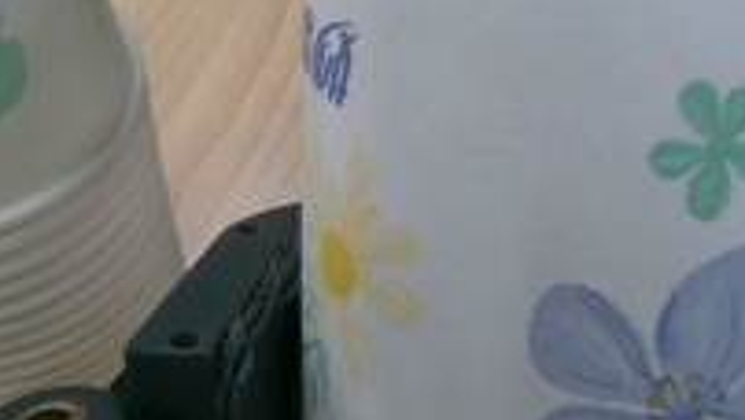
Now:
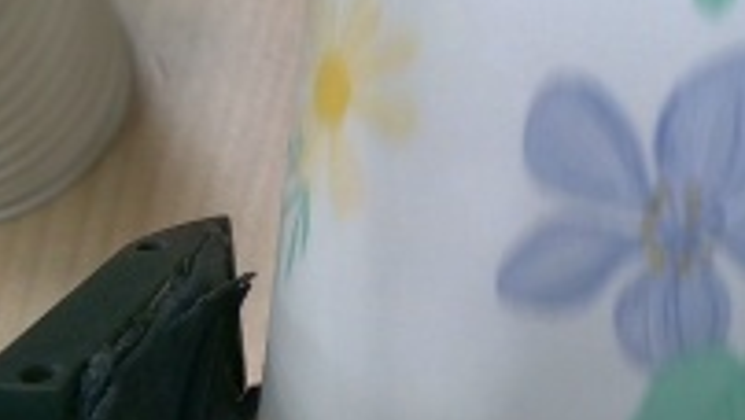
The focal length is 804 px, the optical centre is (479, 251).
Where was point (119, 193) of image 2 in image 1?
out of view
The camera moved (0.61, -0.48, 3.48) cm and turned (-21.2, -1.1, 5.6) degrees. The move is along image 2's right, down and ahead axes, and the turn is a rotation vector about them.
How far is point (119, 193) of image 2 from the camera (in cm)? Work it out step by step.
Match in image 1: out of view, so can't triangulate
Depth by eye ≈ 17.7 cm
